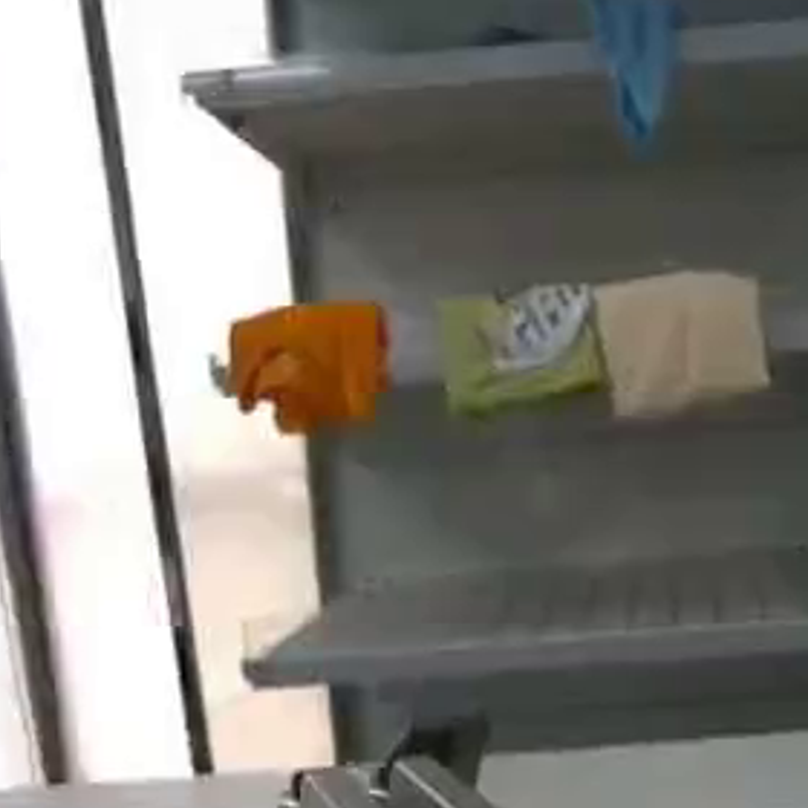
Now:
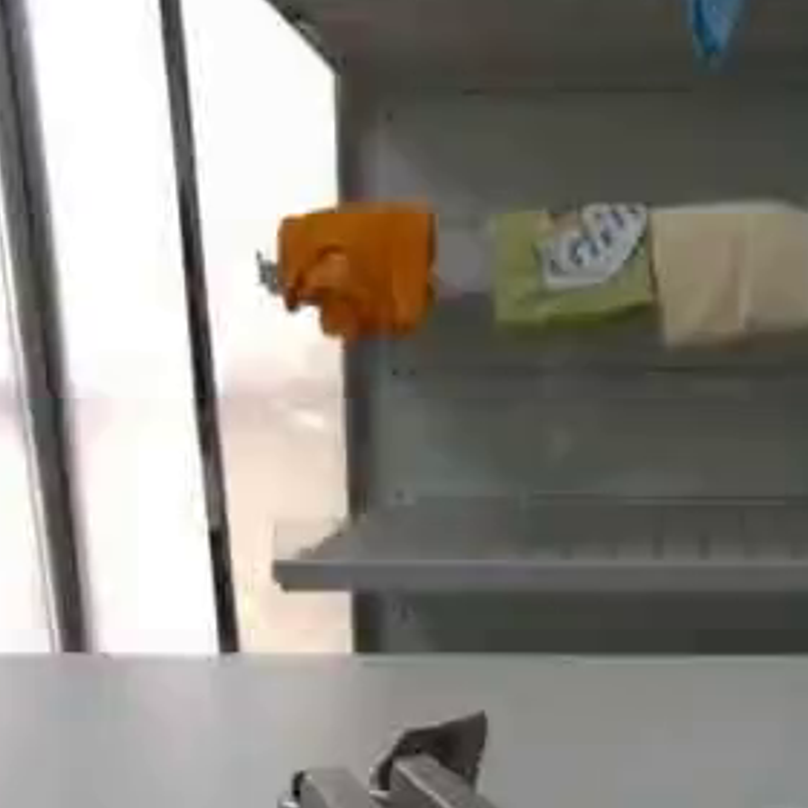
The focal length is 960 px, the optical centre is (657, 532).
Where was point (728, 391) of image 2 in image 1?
[689, 453]
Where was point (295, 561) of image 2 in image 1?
[266, 656]
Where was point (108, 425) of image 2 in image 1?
[75, 528]
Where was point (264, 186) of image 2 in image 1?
[218, 282]
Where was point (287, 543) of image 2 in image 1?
[256, 639]
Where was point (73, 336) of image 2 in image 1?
[36, 442]
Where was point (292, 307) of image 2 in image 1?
[246, 407]
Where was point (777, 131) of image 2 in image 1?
[717, 197]
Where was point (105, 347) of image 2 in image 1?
[68, 451]
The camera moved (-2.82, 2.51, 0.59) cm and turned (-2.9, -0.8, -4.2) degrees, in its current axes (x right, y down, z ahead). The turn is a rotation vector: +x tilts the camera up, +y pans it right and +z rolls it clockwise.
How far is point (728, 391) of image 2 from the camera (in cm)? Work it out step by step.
Match in image 1: (689, 453)
Lens distortion: small
Corrected for the turn = (689, 453) rotated by (2.9, 0.8, 4.2) degrees = (710, 407)
Shift in x = 710 - 728 = -18 px
Pixels from centre = 710 - 657 = 53 px
Depth = (focal length × move right - pixels from centre × move ahead) / shift = (960 × (-2.82) - 53 × 0.59) / (-18) = (-2707.2 - 31.27) / (-18) = -2738.47 / (-18) = 152.1 cm
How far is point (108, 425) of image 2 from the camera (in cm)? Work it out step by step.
Match in image 1: (75, 528)
Lens distortion: small
Corrected for the turn = (75, 528) rotated by (2.9, 0.8, 4.2) degrees = (95, 438)
Shift in x = 95 - 108 = -13 px
Pixels from centre = 95 - 657 = -562 px
Depth = (focal length × move right - pixels from centre × move ahead) / shift = (960 × (-2.82) - (-562) × 0.59) / (-13) = (-2707.2 - (-331.58)) / (-13) = -2375.62 / (-13) = 182.7 cm
